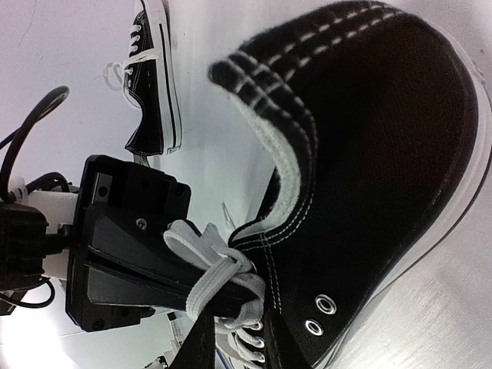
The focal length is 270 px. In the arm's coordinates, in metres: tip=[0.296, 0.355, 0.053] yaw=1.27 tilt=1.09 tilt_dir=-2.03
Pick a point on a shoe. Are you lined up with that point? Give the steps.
Shoe: at (144, 76)
Spot straight below the gripper: (253, 314)
Offset right in the image ≈ -0.290 m
Offset up in the image ≈ 0.116 m
Image right, in the arm's axes = (cos(yaw), sin(yaw)) = (cos(1.27), sin(1.27)) = (0.296, 0.955)
Image up, in the arm's axes = (-sin(yaw), cos(yaw)) = (-0.955, 0.296)
Move = offset right × image right + offset up × image up = -0.290 × (0.296, 0.955) + 0.116 × (-0.955, 0.296) = (-0.197, -0.243) m
Target = tip + move = (0.296, 0.355) + (-0.197, -0.243) = (0.099, 0.112) m
Length of the move = √((-0.197)² + (-0.243)²) = 0.313 m
Lined up (within 0.02 m)? 0.313 ≥ 0.02, so no
